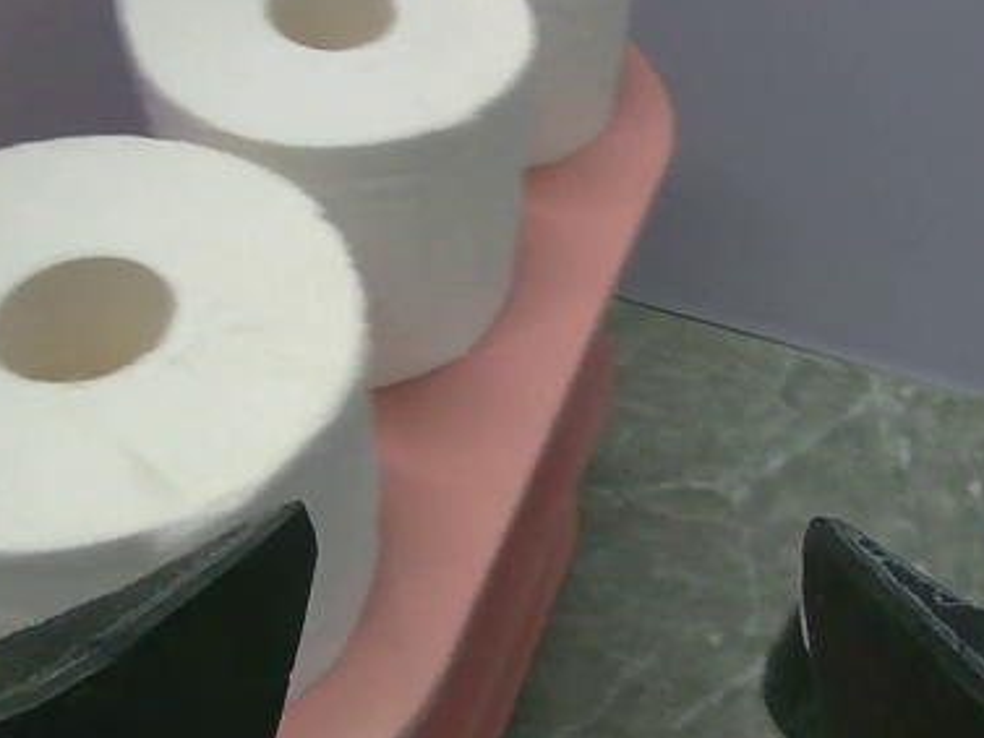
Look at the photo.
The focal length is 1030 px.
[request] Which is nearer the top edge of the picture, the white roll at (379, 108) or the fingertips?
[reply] the white roll at (379, 108)
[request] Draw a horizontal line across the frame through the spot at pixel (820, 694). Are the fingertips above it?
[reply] yes
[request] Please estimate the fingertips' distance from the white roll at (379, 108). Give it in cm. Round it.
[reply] 15 centimeters
